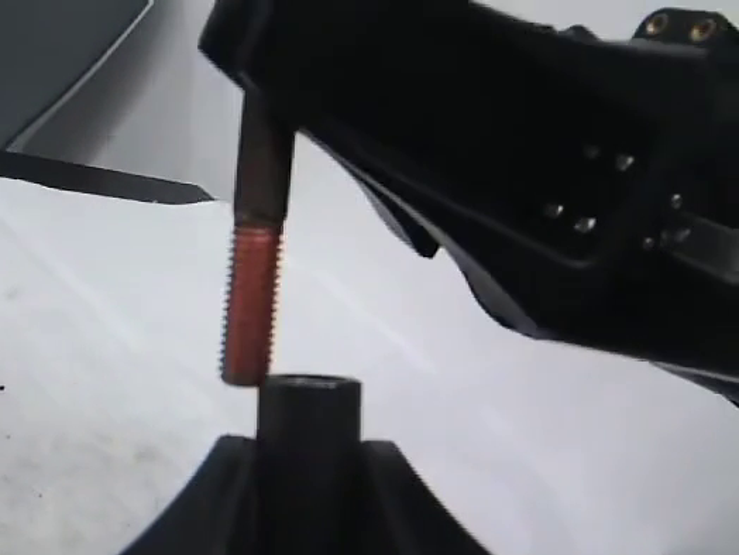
The camera sees the sleeve at a depth of 11 cm.
End to end, the bolt spans about 4 cm.
